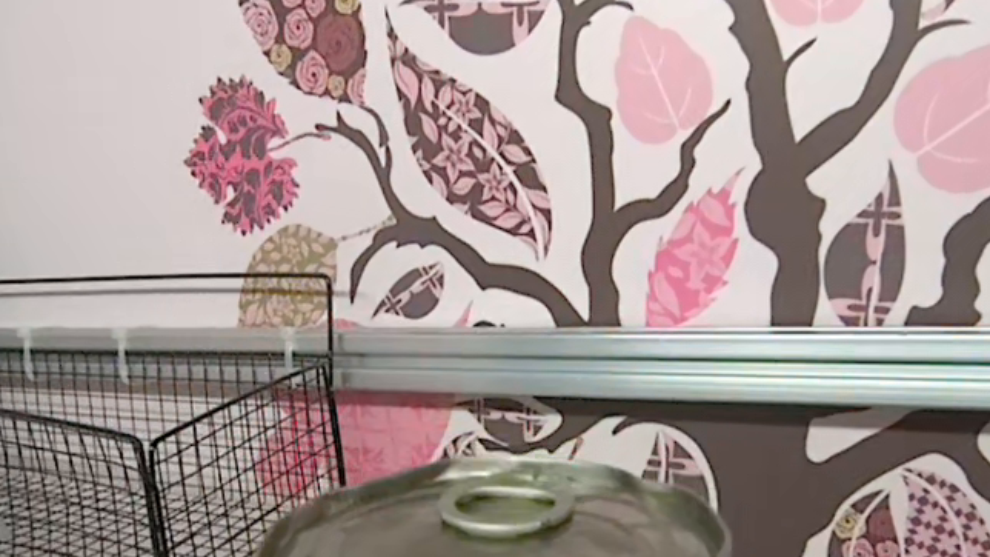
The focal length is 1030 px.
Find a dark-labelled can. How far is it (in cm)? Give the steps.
Pixel: (466, 540)
Edges: (257, 553), (727, 550)
Apparent span = sqrt((727 - 257)**2 + (553 - 550)**2) = 470 px
Actual span ~ 7.4 cm
Depth = focal length * actual span / apparent span = 1030 * 7.4 / 470 = 16.2 cm
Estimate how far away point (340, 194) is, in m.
0.59
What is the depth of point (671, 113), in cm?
49.7
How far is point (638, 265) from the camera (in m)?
0.52
